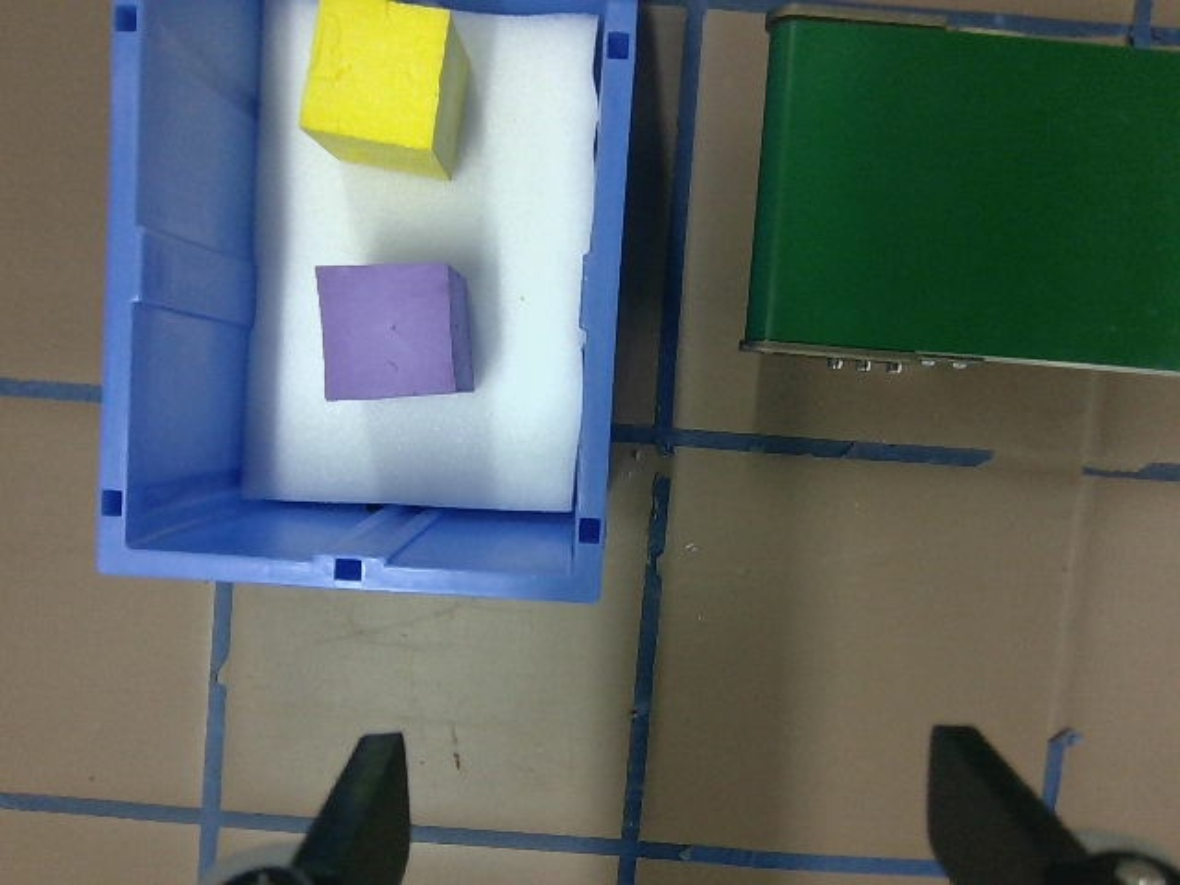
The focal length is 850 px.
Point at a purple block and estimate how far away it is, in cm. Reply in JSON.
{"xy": [391, 330], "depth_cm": 37.3}
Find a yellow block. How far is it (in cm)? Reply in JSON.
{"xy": [382, 87], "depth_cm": 36.7}
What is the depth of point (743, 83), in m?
0.455
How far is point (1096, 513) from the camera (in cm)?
47.0
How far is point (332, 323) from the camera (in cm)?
37.2
